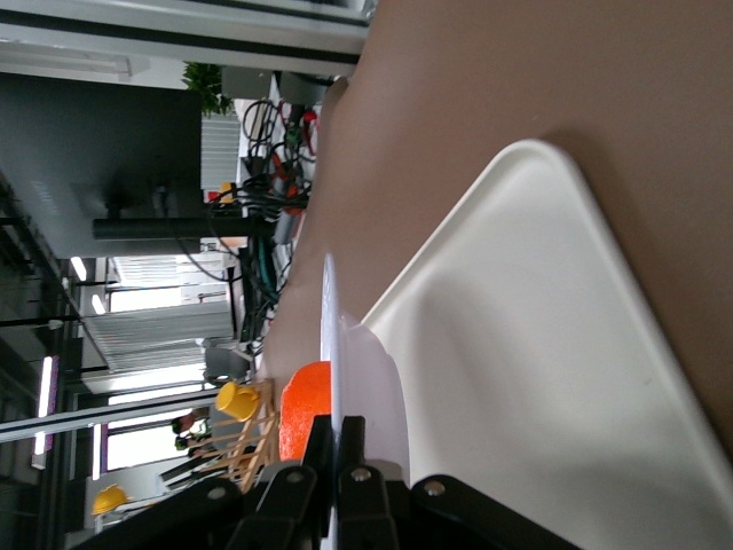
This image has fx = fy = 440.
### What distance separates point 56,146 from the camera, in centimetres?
70.6 cm

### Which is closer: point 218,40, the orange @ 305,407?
the orange @ 305,407

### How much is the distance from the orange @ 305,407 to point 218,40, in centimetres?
27.8 cm

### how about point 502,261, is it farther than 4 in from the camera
yep

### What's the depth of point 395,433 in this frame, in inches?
7.0 in

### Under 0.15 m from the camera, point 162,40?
nope

